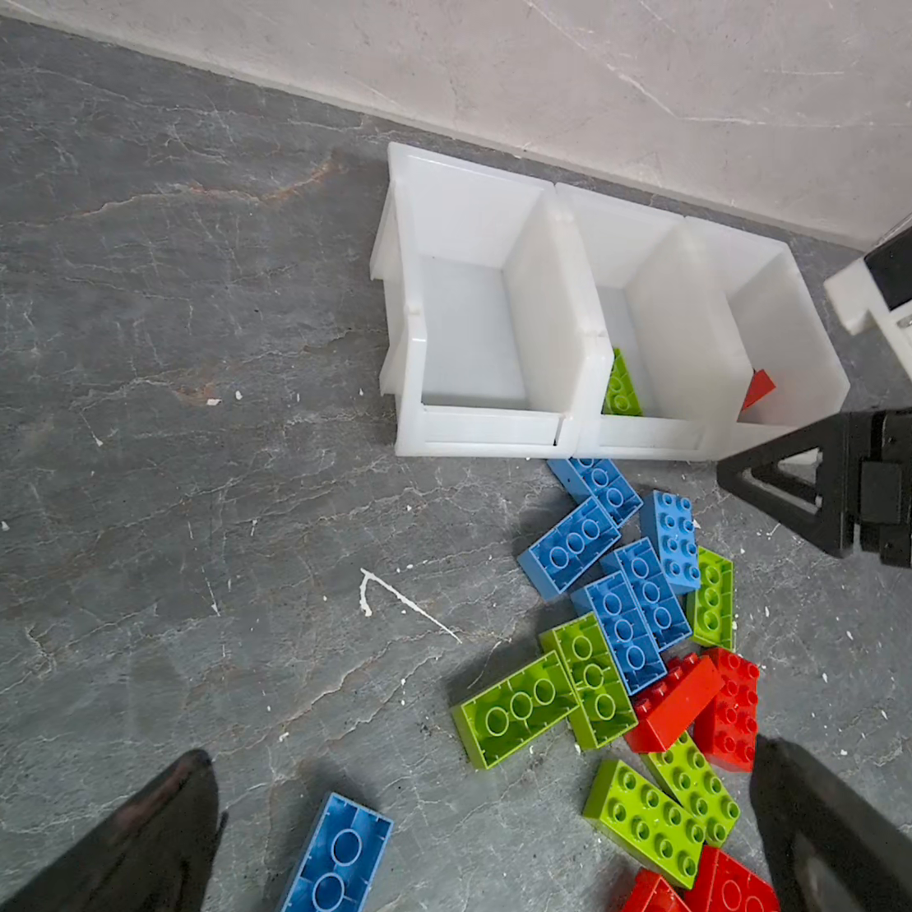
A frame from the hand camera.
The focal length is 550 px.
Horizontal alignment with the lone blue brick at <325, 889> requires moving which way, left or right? Left.
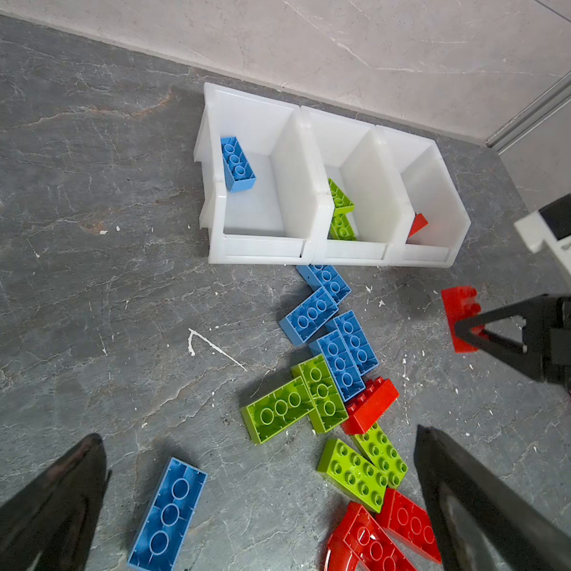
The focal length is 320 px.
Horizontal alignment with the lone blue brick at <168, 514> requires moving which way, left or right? Left.
